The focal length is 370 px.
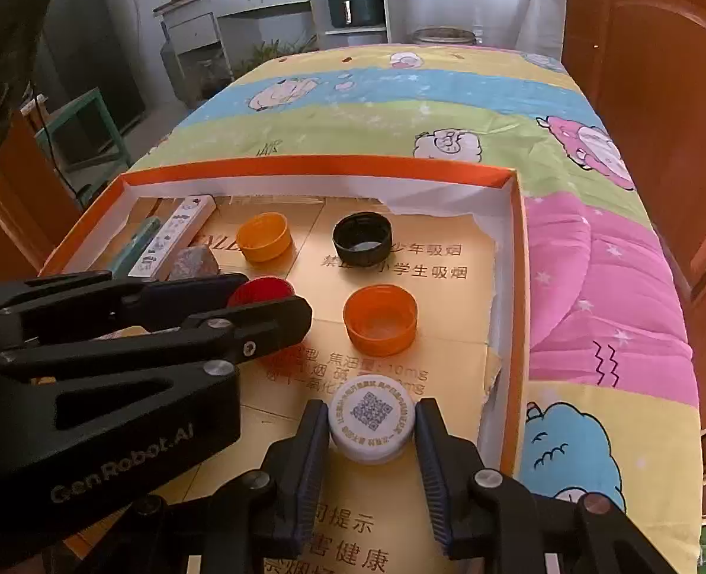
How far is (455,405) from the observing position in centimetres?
12.9

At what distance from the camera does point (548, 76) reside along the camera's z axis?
1.177 ft

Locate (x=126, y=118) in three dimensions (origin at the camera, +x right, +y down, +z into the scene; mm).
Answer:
(-1676, -1270, 2088)

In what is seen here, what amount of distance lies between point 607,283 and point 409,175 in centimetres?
12.3

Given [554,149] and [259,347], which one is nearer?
[259,347]

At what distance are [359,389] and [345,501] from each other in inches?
1.60

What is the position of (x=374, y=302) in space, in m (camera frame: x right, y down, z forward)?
(0.009, 0.007, 0.157)

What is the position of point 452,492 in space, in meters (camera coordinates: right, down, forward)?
(0.022, 0.047, 0.071)

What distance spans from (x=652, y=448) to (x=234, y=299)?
195mm

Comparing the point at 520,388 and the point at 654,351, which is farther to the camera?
the point at 654,351

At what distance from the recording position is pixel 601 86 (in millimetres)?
551

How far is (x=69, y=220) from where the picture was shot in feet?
0.98

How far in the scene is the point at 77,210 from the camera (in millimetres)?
315

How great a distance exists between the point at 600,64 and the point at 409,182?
722 millimetres

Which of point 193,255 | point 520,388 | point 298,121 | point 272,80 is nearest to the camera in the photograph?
point 520,388

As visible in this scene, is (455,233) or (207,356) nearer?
(207,356)

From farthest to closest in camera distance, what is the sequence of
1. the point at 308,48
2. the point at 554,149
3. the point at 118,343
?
1. the point at 308,48
2. the point at 554,149
3. the point at 118,343

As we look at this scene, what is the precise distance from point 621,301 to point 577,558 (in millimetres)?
141

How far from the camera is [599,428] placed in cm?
11.5

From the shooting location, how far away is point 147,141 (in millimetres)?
1868

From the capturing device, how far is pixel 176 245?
0.21 meters

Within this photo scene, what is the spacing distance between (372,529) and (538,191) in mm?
209

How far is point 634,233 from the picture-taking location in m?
0.17
